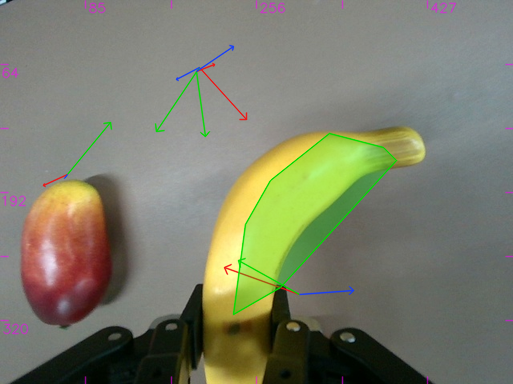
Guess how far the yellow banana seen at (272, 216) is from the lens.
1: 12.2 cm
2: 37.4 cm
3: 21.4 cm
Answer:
1
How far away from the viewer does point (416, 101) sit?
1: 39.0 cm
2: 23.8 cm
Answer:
2
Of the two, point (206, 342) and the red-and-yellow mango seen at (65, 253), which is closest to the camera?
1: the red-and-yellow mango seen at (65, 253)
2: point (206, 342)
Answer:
2
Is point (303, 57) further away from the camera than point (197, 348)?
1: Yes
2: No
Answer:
1
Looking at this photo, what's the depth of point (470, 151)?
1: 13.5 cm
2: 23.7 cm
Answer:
2
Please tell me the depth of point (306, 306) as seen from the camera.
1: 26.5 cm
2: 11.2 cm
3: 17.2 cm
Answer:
1
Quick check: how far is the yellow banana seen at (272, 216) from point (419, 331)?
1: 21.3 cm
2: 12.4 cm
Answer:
1
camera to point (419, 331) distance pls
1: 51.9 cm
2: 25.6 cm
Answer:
2
